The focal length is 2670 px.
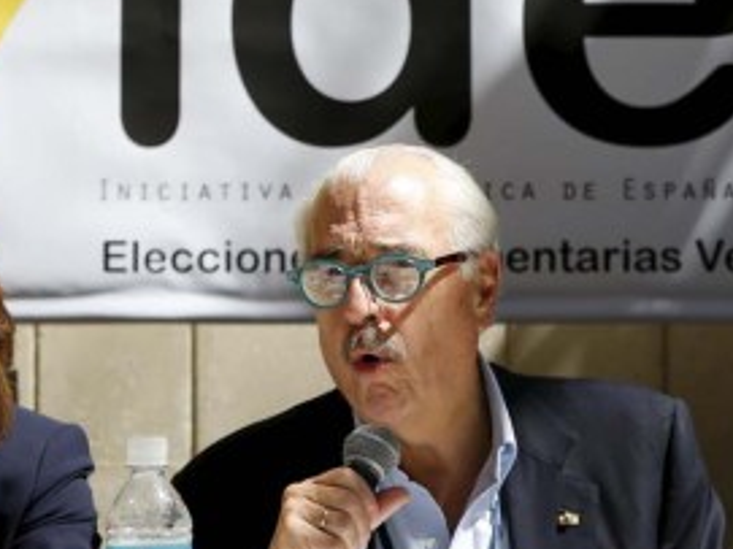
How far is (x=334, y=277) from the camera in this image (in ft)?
10.5

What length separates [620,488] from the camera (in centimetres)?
332

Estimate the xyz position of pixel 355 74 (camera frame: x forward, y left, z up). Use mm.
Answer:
(4050, 16, 303)

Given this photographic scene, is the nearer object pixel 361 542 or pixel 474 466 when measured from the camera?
pixel 361 542

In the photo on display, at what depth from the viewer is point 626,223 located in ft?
13.2

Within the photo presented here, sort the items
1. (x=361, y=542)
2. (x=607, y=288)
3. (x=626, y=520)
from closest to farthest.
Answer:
(x=361, y=542) < (x=626, y=520) < (x=607, y=288)

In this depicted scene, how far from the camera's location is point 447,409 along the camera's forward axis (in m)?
3.28

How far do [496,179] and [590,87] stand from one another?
0.20 meters

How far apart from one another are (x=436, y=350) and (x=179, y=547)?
62cm

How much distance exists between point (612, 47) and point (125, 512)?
61.9 inches

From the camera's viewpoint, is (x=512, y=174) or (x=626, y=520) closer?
(x=626, y=520)

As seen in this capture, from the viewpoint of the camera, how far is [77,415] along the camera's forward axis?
4.50 m

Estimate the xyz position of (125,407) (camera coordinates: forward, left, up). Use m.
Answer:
(4.50, 0.40, -0.22)

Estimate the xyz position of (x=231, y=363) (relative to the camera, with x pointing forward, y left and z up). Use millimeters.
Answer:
(4493, 226, -149)

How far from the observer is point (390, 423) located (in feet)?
10.6

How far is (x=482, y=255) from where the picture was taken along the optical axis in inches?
130

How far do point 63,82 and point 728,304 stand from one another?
41.6 inches

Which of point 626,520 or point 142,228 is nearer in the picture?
point 626,520

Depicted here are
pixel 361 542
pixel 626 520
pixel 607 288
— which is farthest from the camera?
pixel 607 288

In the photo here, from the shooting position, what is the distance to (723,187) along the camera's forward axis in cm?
402

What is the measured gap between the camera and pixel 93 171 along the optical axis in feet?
13.3

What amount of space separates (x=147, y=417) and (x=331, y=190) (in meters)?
1.31

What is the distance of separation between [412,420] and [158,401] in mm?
1309
